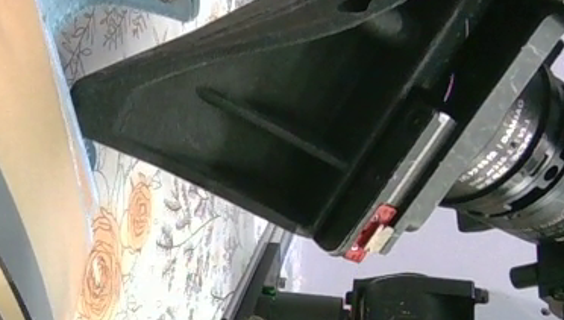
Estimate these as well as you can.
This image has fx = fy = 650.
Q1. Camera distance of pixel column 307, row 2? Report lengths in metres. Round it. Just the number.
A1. 0.19

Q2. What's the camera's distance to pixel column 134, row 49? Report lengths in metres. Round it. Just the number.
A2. 0.23

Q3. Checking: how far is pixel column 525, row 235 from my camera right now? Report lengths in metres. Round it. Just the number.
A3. 0.27

